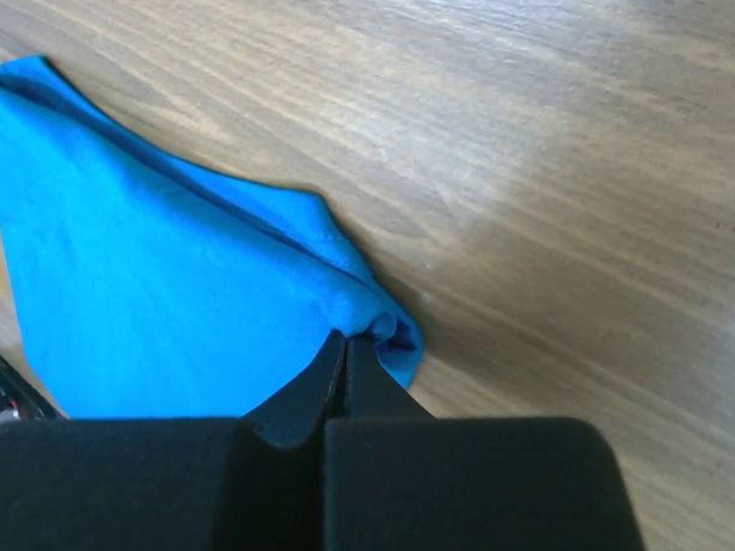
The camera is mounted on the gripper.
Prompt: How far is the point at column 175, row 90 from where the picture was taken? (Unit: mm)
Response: Close to 165 millimetres.

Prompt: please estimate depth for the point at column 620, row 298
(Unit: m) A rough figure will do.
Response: Depth: 0.11 metres.

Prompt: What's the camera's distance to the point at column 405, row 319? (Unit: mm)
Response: It's 144 millimetres away.

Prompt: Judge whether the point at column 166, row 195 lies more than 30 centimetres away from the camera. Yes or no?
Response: no

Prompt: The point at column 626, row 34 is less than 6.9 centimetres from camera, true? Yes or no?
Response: no

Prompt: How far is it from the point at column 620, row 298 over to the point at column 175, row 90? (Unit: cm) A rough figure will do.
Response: ~15 centimetres

